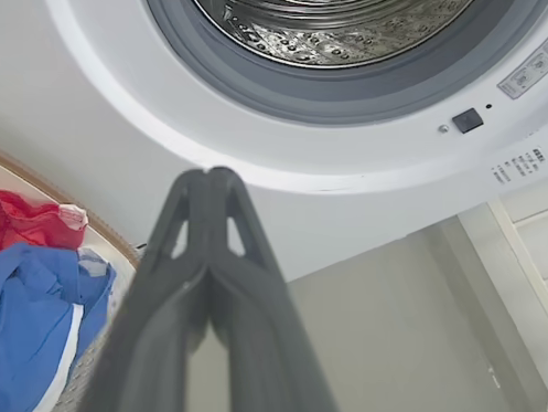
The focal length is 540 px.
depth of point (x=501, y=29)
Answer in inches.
18 inches.
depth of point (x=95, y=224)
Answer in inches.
22 inches.
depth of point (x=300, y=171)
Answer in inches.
23 inches.
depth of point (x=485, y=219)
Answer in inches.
84 inches.
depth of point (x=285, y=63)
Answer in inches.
21 inches.
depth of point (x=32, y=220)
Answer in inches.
20 inches.
